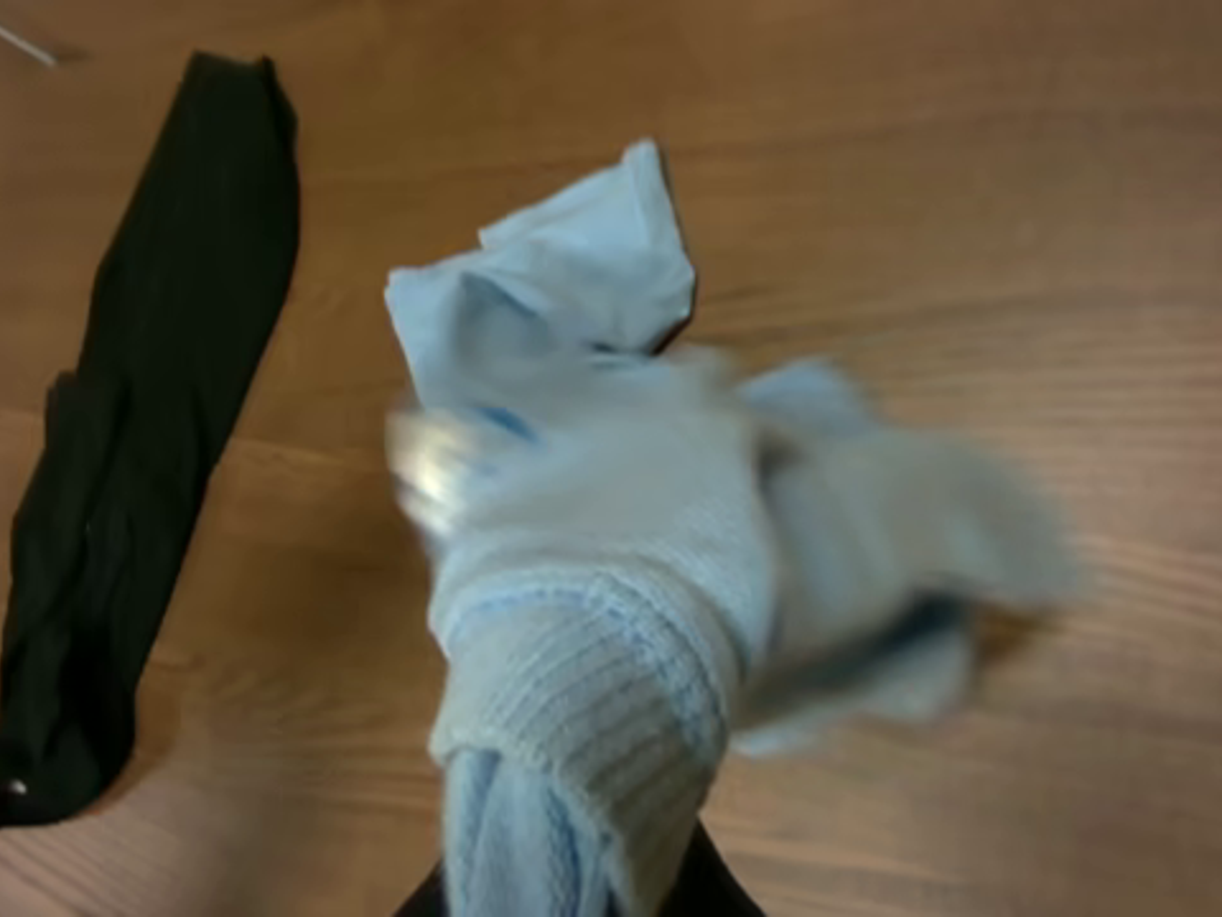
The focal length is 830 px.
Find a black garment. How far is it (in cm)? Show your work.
Location: (194, 271)
Endpoints: (5, 823), (262, 63)
Size in the image = √((262 - 5)² + (823 - 63)²) = 802 px
True size ≈ 64.3 cm
Distance = focal length · true size / size in the image = 830 · 64.3 / 802 = 66.5 cm
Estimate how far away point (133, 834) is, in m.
0.592
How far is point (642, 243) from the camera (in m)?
0.502
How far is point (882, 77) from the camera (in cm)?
46.6
